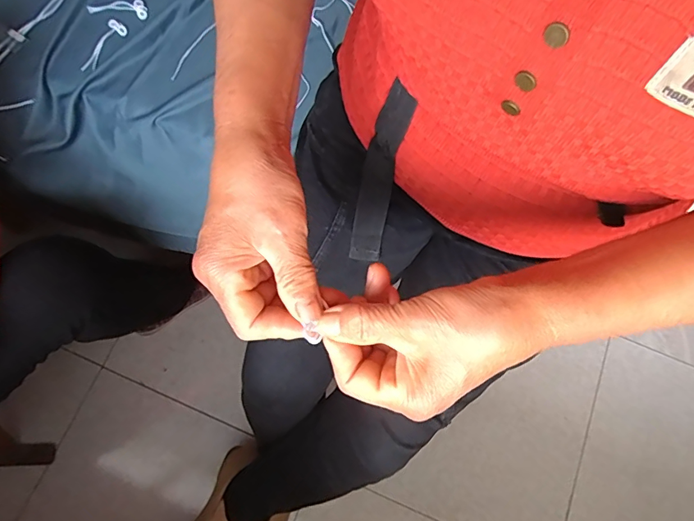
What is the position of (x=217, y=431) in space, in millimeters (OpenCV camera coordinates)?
(-281, 369, 966)

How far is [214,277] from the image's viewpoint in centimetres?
26.4

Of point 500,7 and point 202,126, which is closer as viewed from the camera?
point 500,7

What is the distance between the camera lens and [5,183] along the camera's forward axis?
2.049 ft

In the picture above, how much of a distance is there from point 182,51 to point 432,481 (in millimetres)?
950

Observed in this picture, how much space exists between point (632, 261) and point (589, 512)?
970 millimetres

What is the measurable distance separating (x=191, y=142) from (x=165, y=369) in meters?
0.584

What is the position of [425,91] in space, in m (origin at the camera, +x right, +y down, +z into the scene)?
(0.059, -0.129, 0.332)

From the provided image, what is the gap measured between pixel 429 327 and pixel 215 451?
86.4 centimetres

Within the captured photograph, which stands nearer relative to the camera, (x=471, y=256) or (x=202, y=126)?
(x=471, y=256)

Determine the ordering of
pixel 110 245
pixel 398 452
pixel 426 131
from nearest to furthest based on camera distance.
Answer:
pixel 426 131 < pixel 398 452 < pixel 110 245

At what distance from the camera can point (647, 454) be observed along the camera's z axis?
3.361 feet

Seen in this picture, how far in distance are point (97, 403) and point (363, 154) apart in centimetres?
85.3

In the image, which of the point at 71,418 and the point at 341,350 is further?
the point at 71,418

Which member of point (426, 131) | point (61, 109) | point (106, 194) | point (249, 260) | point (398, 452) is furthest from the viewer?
point (106, 194)

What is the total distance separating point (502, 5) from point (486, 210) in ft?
0.583

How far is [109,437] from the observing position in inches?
36.69

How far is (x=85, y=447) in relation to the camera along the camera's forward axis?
92.2 centimetres

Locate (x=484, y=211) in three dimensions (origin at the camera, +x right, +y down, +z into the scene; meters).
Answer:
(0.117, -0.041, 0.375)

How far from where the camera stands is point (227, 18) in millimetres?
288

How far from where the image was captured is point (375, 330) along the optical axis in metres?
0.258

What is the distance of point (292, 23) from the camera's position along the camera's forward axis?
303 mm

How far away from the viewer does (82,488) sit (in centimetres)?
89.9
